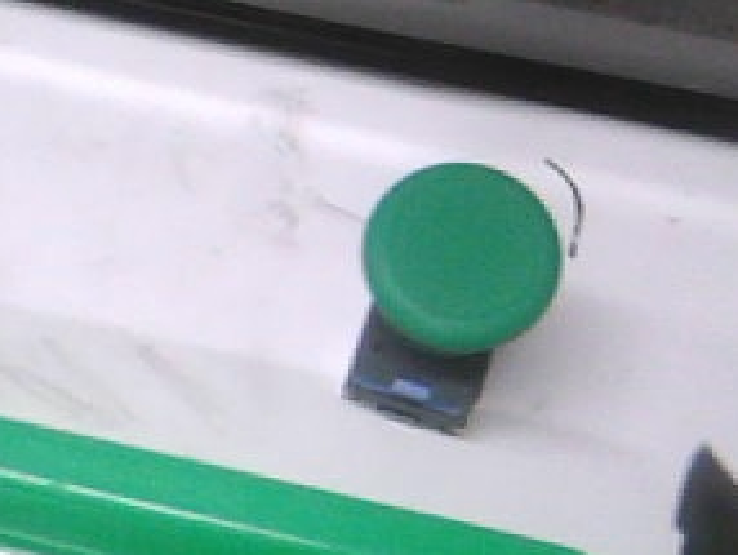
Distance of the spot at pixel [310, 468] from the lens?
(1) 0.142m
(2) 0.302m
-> (2) 0.302m
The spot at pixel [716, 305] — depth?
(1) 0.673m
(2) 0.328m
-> (2) 0.328m
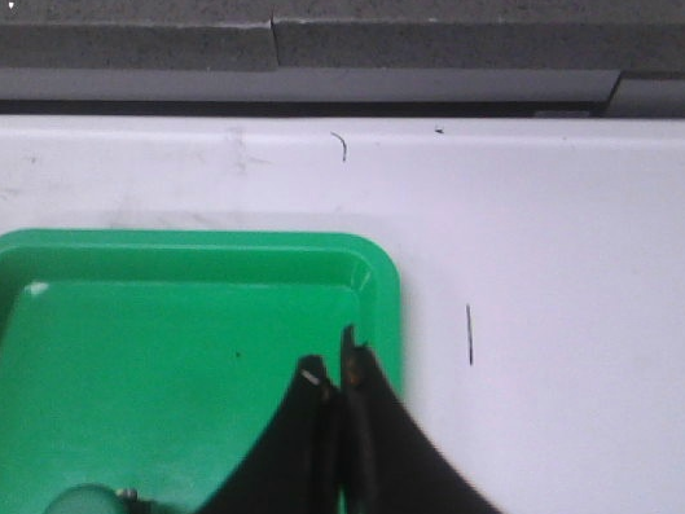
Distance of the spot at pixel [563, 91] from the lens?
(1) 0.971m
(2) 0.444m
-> (2) 0.444m
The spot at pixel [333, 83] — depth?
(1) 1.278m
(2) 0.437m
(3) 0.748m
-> (2) 0.437m
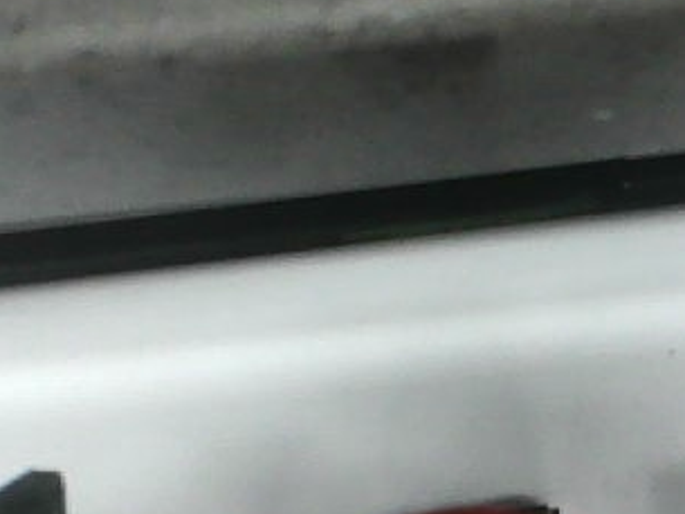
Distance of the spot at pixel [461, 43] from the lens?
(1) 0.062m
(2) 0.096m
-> (2) 0.096m
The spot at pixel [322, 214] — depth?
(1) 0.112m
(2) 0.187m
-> (2) 0.187m
